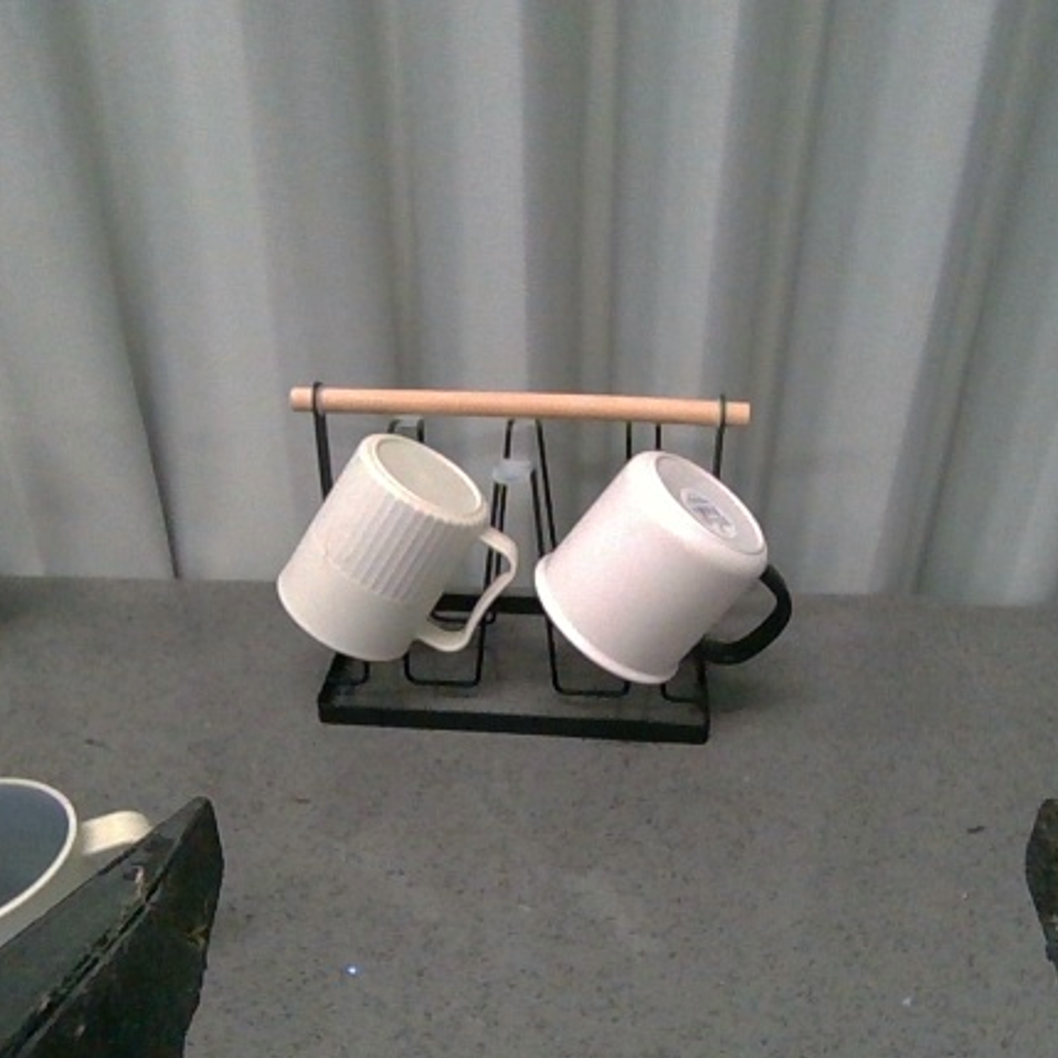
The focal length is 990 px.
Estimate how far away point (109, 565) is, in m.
0.72
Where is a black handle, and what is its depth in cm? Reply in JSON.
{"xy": [716, 652], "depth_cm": 54.0}
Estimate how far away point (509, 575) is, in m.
0.53
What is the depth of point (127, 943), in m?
0.08
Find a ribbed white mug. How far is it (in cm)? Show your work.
Position in the image: (405, 516)
Endpoints: (346, 655), (461, 471)
Size in the image = sqrt((461 - 346)^2 + (655 - 471)^2) = 217 px
True size: about 11.6 cm
Distance = focal length * true size / size in the image = 990 * 11.6 / 217 = 52.9 cm
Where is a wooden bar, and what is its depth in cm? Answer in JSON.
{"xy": [339, 400], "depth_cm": 54.7}
